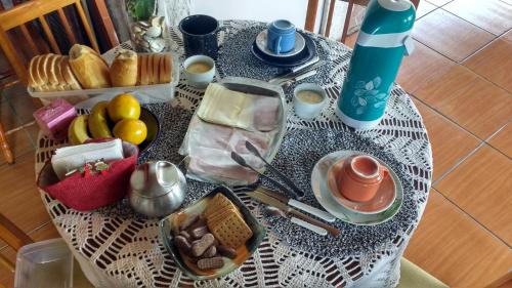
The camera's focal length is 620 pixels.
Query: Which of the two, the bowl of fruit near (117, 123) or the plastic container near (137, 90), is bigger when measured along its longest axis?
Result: the plastic container
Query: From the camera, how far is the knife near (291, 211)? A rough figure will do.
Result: about 1.2 m
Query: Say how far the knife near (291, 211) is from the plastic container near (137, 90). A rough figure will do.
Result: about 0.4 m
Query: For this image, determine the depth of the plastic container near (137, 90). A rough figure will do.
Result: about 1.4 m
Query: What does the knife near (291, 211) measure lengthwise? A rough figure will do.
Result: about 0.2 m
